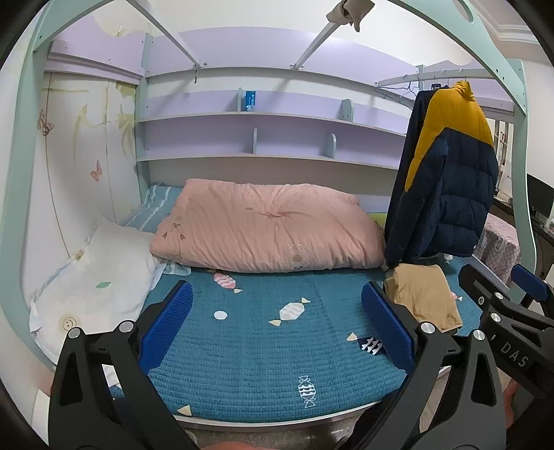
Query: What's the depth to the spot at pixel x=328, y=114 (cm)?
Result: 111.9 cm
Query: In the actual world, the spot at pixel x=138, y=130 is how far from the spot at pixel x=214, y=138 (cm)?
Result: 48.7 cm
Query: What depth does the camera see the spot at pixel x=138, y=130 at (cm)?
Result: 95.3 cm
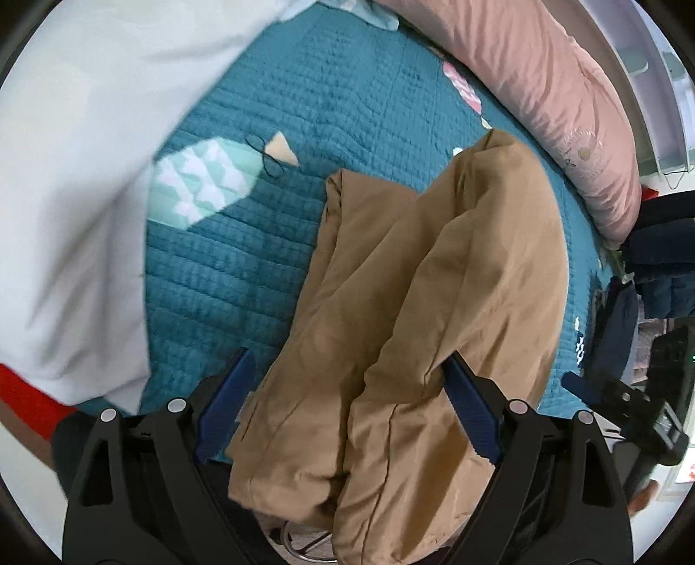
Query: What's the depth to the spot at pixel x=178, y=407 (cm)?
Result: 6.4 cm
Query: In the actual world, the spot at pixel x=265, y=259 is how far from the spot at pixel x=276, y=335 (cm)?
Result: 5.3 cm
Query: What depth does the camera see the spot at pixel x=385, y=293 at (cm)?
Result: 12.8 cm
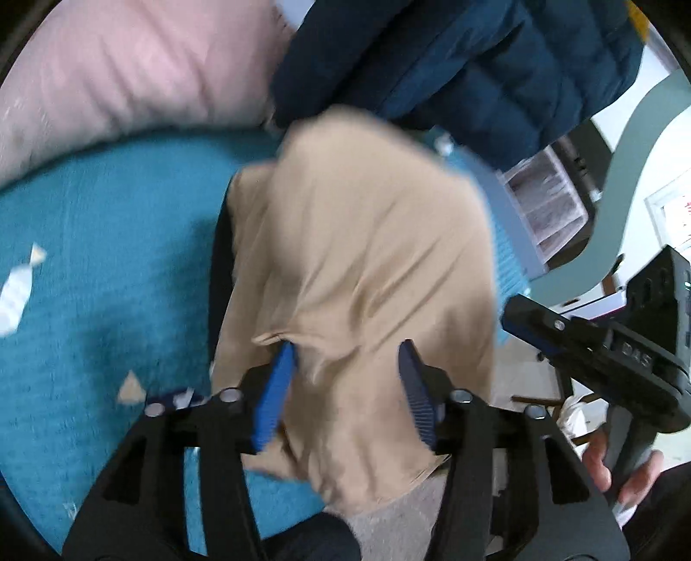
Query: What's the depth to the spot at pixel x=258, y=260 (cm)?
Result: 12.9 cm
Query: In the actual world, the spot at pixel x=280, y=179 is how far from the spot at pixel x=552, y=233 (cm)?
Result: 87.9 cm
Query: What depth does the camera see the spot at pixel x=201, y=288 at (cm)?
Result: 25.1 cm
